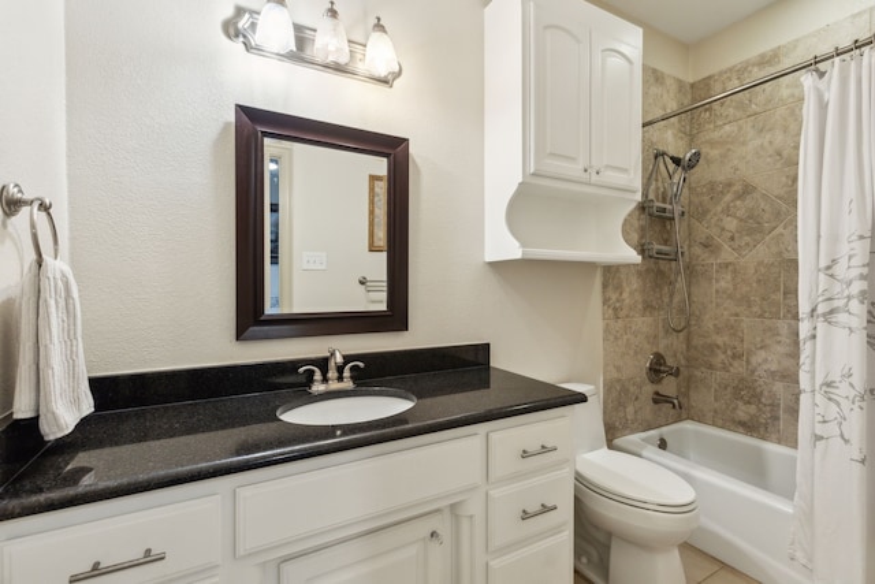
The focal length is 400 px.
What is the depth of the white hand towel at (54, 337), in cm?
77.6
